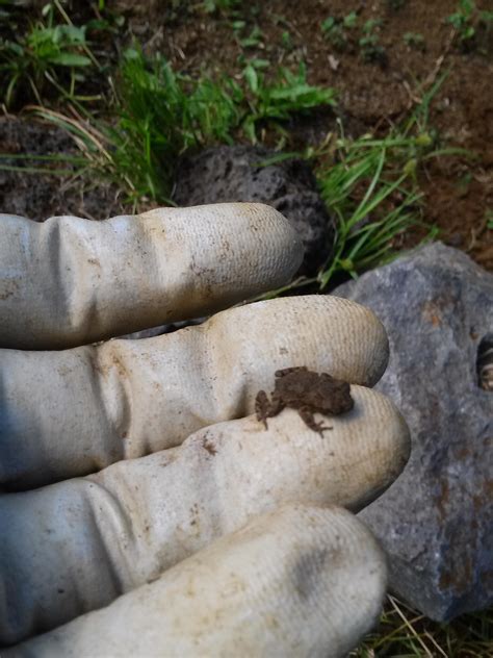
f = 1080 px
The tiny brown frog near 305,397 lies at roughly 10.3 in from the camera.
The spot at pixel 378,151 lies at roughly 18.5 in from the camera.
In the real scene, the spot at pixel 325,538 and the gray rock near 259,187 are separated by 8.2 in, point to point.
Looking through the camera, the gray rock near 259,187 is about 16.5 in away.
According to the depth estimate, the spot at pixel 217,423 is 10.9 in from the camera.
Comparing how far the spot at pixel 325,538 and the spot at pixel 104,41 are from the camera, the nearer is the spot at pixel 325,538.
